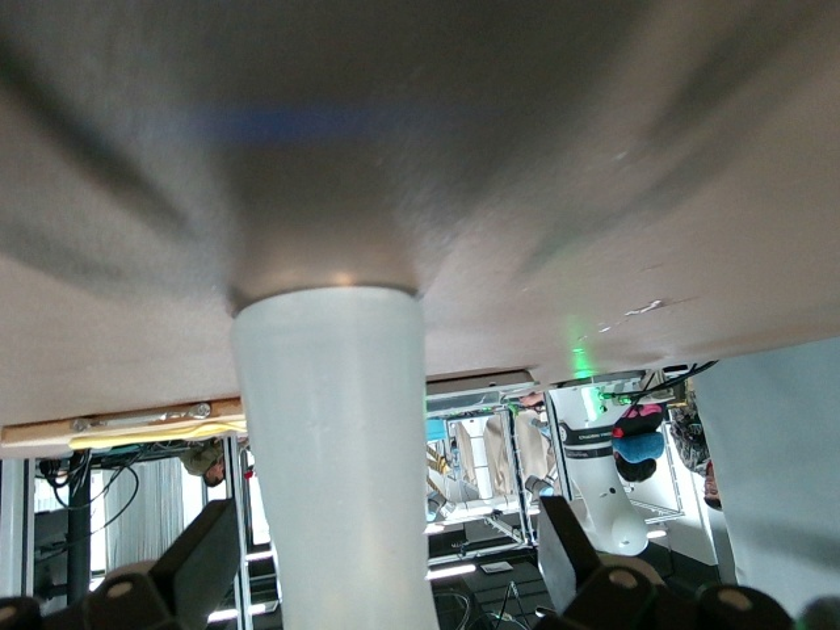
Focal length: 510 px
Your fingertips get to the bottle at pixel 335,446 if you move the hand 0.016 metres left, 0.020 metres up and 0.004 metres back.
